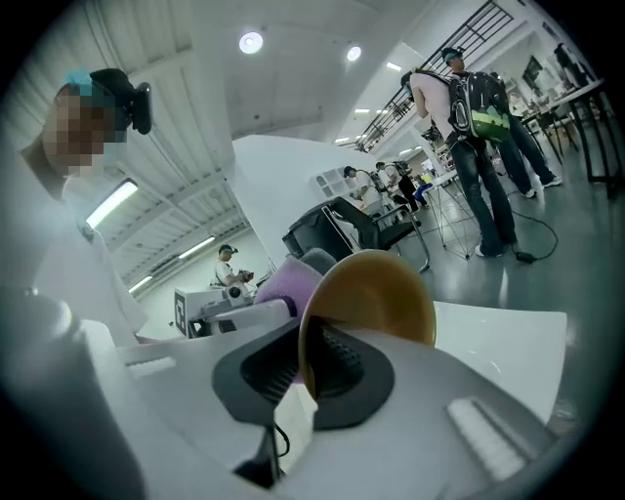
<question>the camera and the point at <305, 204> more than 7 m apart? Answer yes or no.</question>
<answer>No</answer>
